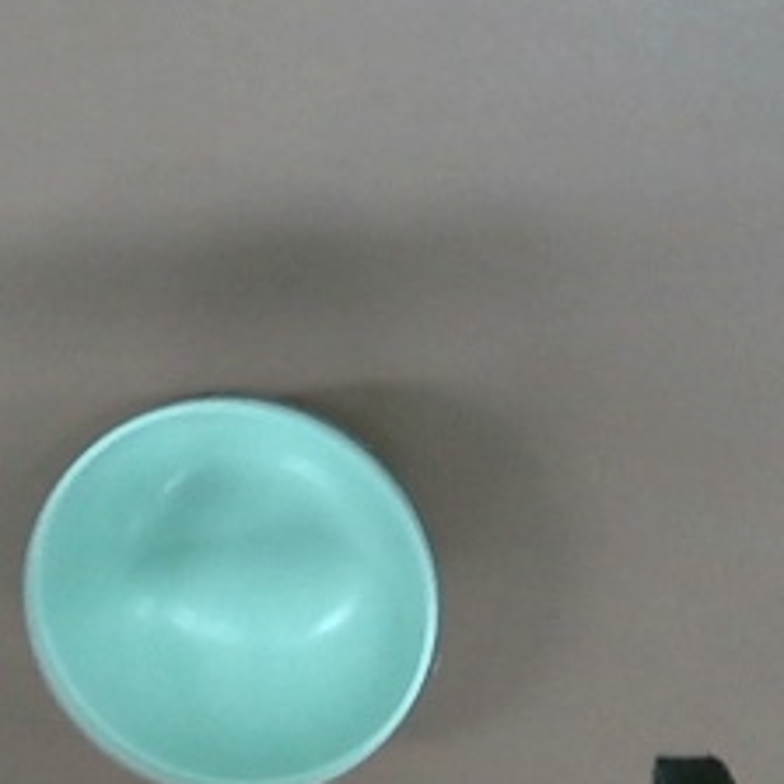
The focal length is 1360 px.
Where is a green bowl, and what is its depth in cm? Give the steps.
Location: (232, 575)
Opposite edges: (26, 598), (435, 598)
Size in pixels = 435 − 26 = 409 px
Actual size ≈ 13.6 cm
Depth = focal length × actual size ÷ size in pixels = 1360 × 13.6 ÷ 409 = 45.2 cm
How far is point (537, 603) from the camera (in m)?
0.474
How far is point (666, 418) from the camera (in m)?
0.456
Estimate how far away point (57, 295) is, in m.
0.478
